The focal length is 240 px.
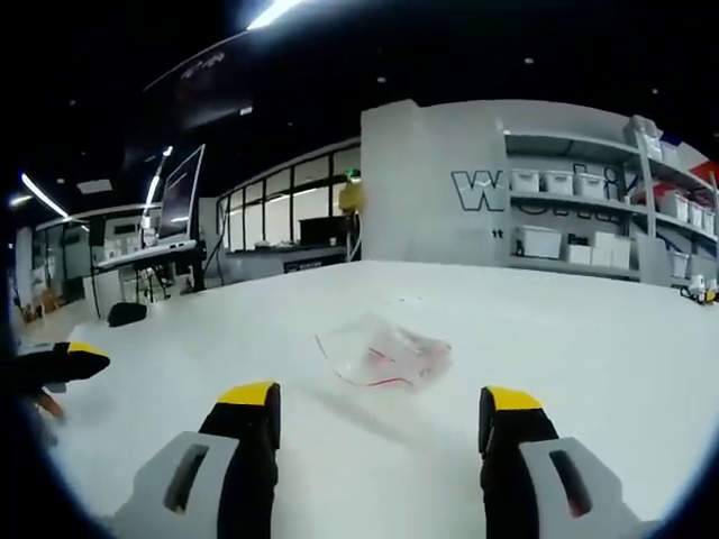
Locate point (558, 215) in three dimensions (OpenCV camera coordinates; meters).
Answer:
(1.977, -0.692, 1.891)

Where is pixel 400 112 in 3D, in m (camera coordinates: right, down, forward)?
(0.332, -2.075, 2.399)

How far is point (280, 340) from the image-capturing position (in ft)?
0.89

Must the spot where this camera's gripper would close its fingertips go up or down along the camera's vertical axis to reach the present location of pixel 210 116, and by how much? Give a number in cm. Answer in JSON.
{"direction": "up", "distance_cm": 45.8}

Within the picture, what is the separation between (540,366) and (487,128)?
2842mm

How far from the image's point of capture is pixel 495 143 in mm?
2061

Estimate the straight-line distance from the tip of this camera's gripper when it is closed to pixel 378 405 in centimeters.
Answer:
5.1

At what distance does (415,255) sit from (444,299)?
233.6cm

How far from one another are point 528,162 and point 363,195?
6.272ft

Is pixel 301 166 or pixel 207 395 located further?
pixel 301 166

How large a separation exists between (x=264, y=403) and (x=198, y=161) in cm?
59.5

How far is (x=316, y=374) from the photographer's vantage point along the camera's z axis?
203 millimetres

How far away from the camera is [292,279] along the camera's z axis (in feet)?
2.23

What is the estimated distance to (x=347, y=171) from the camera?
346.8 centimetres

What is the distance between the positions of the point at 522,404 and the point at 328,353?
8.01 inches

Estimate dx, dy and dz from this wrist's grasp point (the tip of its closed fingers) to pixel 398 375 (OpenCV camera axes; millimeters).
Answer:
(11, 31, 72)

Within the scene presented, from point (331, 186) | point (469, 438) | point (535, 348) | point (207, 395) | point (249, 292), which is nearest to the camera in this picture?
point (469, 438)

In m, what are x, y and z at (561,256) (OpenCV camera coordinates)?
(1.783, -0.220, 1.730)

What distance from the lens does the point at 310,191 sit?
4.00 meters

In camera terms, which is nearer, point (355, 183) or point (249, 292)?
point (249, 292)

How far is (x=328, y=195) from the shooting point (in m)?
3.83

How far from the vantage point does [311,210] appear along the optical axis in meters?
4.05

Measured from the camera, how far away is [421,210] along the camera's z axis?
2.61 meters

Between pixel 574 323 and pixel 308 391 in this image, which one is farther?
pixel 574 323

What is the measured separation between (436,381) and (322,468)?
0.12m

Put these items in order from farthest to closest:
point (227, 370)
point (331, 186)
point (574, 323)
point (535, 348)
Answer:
1. point (331, 186)
2. point (574, 323)
3. point (535, 348)
4. point (227, 370)

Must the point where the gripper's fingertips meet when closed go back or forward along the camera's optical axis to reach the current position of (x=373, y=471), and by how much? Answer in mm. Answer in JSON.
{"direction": "back", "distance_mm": 28}
